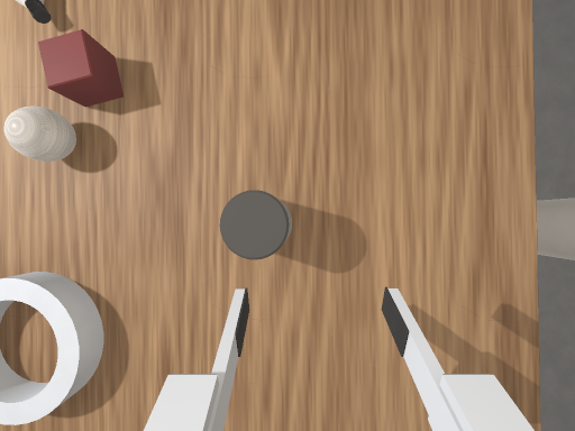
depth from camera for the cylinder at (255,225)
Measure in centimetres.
Its depth is about 15.8 cm.
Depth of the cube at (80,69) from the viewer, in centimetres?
Maybe 18.4 cm.
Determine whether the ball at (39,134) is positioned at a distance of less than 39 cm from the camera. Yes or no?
yes
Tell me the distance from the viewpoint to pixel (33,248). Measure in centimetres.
Around 22.2 cm.
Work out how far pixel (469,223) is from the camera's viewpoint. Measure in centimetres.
The camera is 20.2 cm from pixel (469,223).
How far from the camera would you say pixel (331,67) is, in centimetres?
20.8 cm, roughly.
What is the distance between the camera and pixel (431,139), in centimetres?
Around 20.4 cm.
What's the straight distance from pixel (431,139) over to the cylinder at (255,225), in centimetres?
Somewhere around 15.2 cm.
